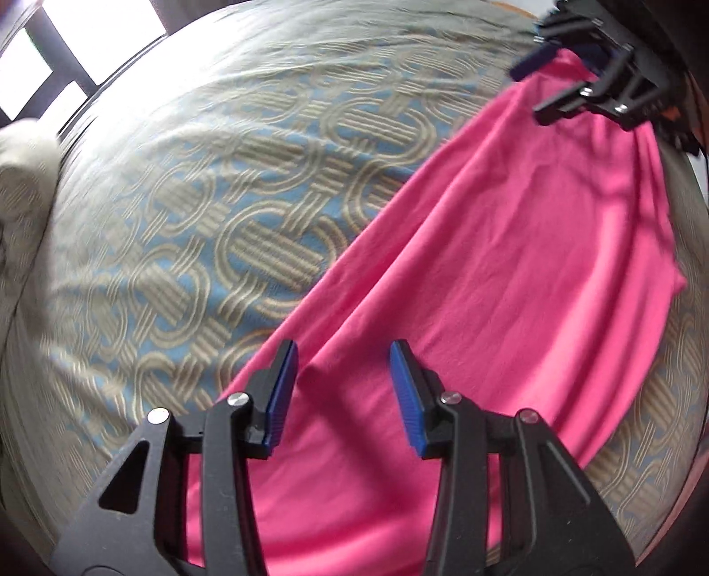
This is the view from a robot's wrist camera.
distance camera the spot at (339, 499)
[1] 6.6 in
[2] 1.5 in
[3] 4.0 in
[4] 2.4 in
[3]
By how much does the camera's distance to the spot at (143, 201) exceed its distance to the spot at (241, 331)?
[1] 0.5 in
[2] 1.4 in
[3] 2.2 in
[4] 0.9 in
[3]
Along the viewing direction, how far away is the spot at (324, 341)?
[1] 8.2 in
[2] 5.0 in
[2]
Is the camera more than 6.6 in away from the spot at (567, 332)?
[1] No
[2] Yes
[1]
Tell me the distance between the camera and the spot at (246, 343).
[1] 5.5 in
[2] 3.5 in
[1]
